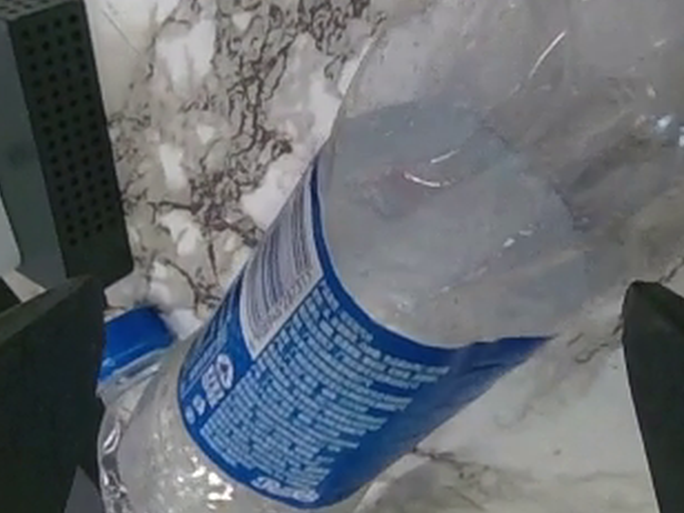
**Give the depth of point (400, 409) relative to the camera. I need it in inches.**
I'd estimate 6.3 in.

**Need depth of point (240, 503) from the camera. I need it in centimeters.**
Roughly 20.3 cm.

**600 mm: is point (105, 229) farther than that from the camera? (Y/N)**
N

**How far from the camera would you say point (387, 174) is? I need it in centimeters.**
Roughly 12.9 cm from the viewpoint.

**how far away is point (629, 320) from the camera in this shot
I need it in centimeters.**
14.6 cm, roughly.

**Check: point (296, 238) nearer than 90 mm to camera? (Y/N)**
N

